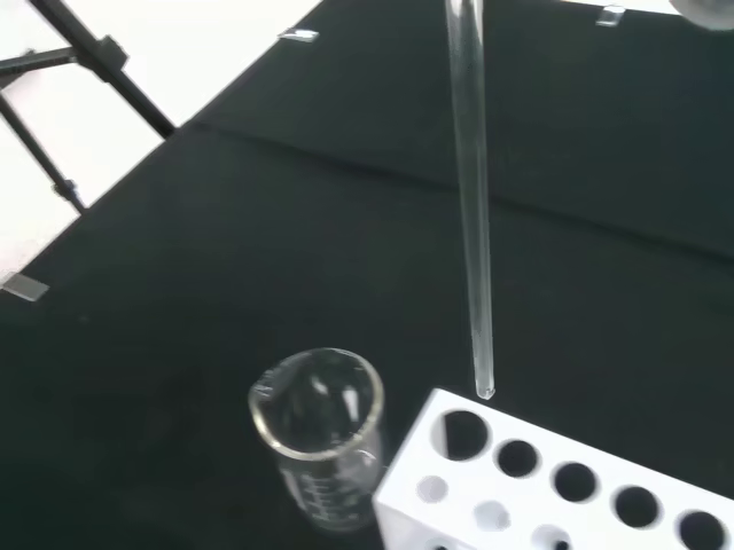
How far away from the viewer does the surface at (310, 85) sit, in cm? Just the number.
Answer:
77.9
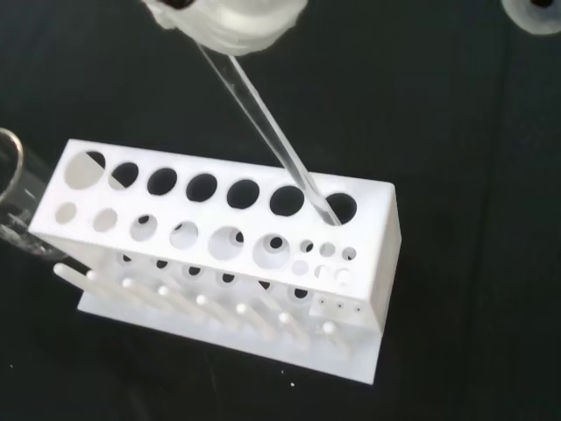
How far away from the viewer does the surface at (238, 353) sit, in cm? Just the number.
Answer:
38.3
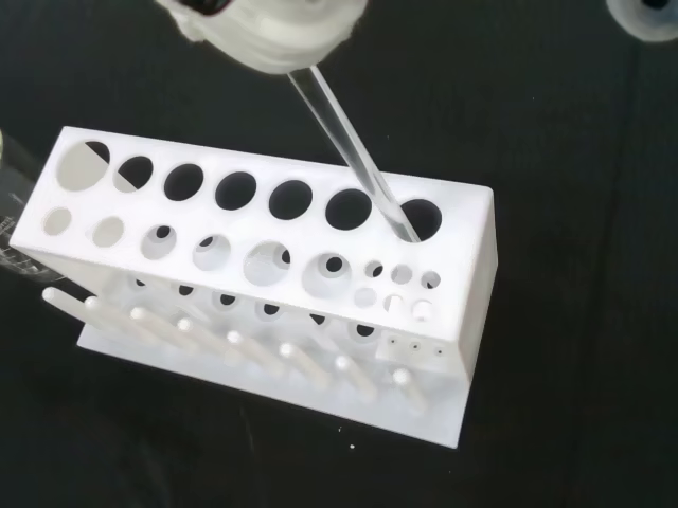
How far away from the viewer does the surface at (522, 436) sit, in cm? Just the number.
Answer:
32.4
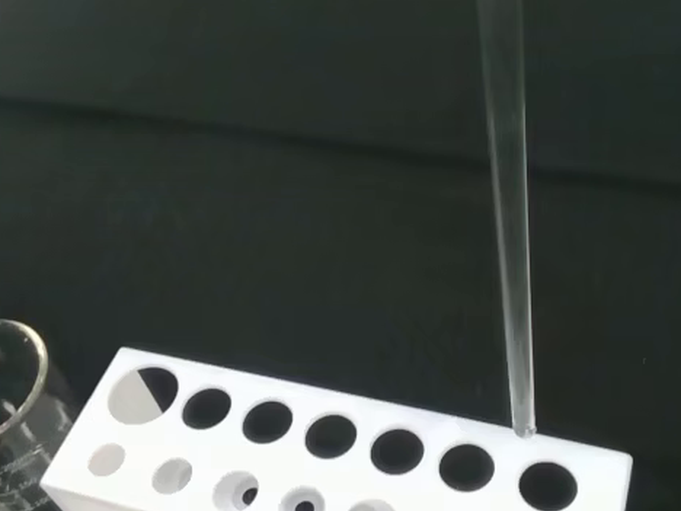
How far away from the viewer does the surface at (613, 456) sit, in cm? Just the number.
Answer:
34.2
